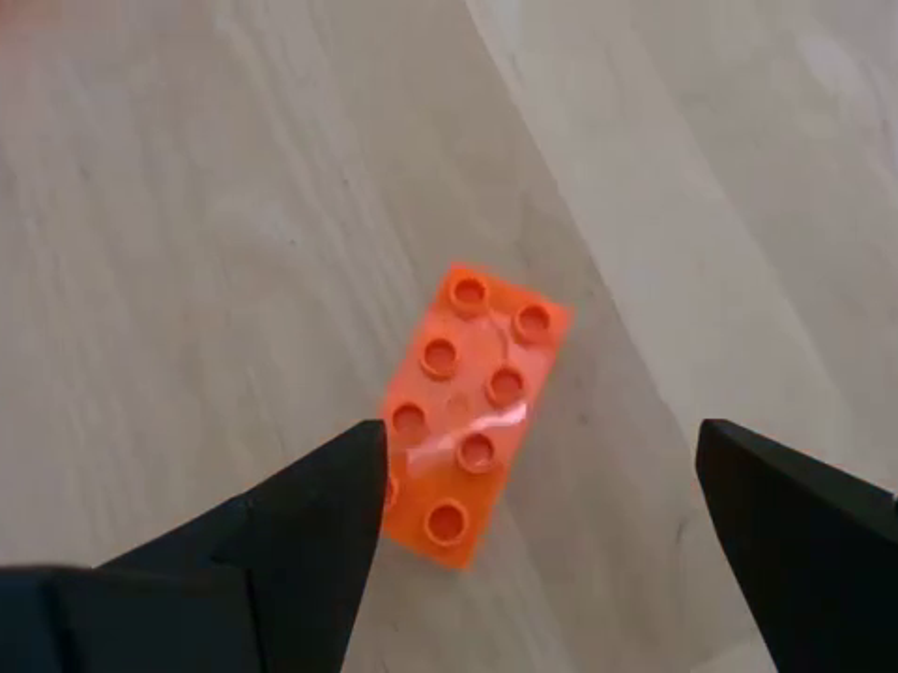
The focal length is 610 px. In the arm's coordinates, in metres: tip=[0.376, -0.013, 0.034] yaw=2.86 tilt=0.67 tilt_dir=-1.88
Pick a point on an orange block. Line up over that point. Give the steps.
Orange block: pixel (466, 386)
Spot straight below the gripper: (523, 465)
Offset right in the image ~ -0.014 m
Offset up in the image ~ 0.015 m
Image right, in the arm's axes = (cos(yaw), sin(yaw)) = (cos(2.86), sin(2.86)) = (-0.961, 0.278)
Image up, in the arm's axes = (-sin(yaw), cos(yaw)) = (-0.278, -0.961)
Move = offset right * image right + offset up * image up = -0.014 * (-0.961, 0.278) + 0.015 * (-0.278, -0.961) = (0.009, -0.018) m
New position = tip + move = (0.376, -0.013) + (0.009, -0.018) = (0.385, -0.031) m
Length of the move = sqrt(0.009**2 + (-0.018)**2) = 0.02012 m
Already lined up (within 0.02 m)? 0.02012 >= 0.02, so no
